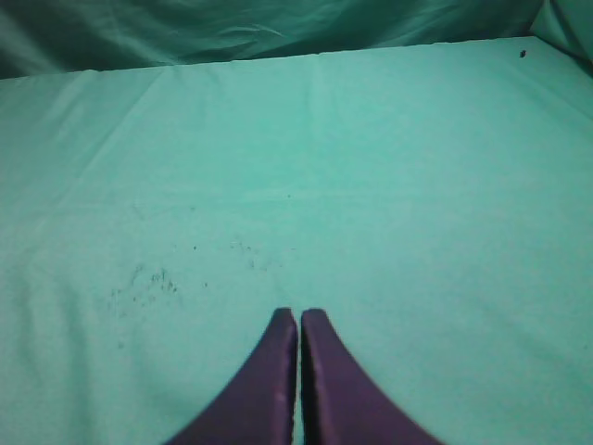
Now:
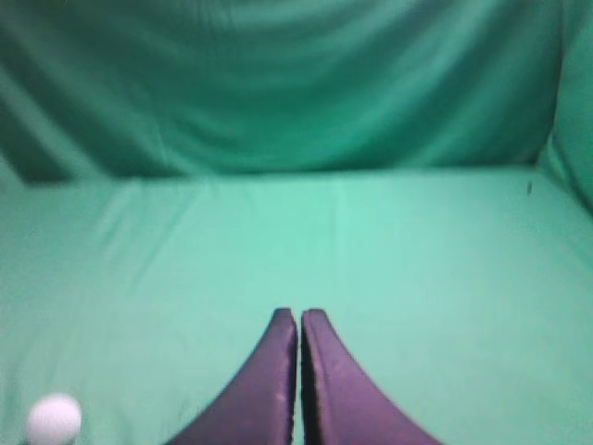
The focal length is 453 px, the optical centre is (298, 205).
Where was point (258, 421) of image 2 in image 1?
on the gripper
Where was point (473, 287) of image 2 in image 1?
[463, 144]
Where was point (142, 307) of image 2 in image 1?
[93, 184]
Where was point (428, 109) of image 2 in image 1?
out of view
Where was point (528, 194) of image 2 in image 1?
[522, 57]
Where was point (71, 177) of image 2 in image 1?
[18, 74]
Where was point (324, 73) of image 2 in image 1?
out of view
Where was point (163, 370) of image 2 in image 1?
[116, 239]
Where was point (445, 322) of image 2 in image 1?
[432, 177]
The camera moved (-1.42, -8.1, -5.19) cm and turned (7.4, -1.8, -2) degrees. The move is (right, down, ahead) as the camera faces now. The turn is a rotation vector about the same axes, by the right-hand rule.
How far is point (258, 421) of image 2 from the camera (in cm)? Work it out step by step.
Same point in image 1: it moves with the camera, so can't triangulate
Estimated depth: about 6.9 cm
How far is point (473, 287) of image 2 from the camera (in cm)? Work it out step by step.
Same point in image 1: (463, 144)
Lens distortion: small
Without the rotation = (463, 144) rotated by (-7.4, 1.8, 2) degrees = (479, 209)
Disparity in y = 209 - 287 = -78 px
Pixels from centre = 209 - 205 = 4 px
Depth = (focal length * move down - pixels from centre * move ahead) / disparity = (453 * (-8.1) - 4 * (-5.19)) / (-78) = (-3669.3 - (-20.76)) / (-78) = -3648.54 / (-78) = 46.8 cm
